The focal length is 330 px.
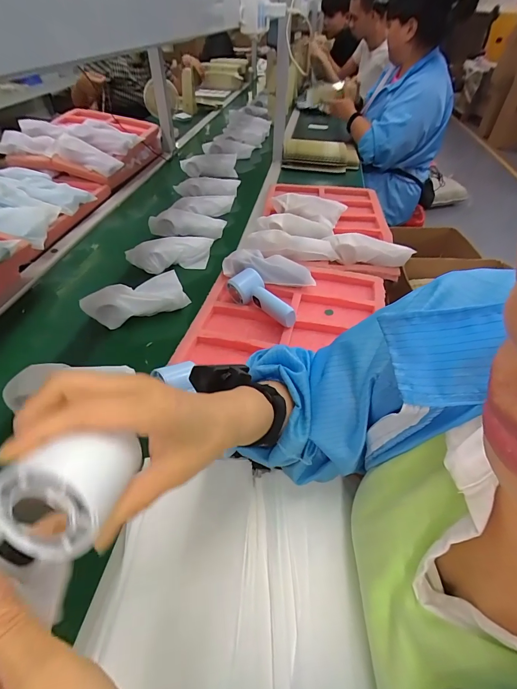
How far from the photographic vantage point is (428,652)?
0.21m

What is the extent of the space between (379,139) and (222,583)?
1.40 meters

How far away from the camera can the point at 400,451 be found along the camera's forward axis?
0.897 feet

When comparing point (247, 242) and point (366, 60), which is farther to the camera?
point (366, 60)

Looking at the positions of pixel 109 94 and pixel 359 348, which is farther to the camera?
pixel 109 94

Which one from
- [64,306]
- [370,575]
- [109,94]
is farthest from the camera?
[109,94]

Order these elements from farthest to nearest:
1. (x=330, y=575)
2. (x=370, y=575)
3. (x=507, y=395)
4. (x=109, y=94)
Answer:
(x=109, y=94)
(x=330, y=575)
(x=370, y=575)
(x=507, y=395)

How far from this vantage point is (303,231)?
77.8cm

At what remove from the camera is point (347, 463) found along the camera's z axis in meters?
0.34

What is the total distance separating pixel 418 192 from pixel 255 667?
1611 millimetres

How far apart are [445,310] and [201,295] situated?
70.8 centimetres

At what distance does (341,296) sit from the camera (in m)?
0.66

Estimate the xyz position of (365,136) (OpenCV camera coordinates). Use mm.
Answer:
(392, -762, 1223)

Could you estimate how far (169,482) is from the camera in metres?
0.21

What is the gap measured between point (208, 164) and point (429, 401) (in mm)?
1133

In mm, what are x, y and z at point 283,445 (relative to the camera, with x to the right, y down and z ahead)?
(25, 99, 329)

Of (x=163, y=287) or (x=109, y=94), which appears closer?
(x=163, y=287)

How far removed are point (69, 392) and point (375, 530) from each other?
10.16 inches

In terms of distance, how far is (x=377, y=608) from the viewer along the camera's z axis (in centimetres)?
25.7

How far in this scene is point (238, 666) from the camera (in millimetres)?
296

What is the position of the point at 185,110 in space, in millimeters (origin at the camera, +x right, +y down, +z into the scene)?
(-392, -1259, 1795)

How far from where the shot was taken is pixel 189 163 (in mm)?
1119

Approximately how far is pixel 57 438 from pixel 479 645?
0.26m
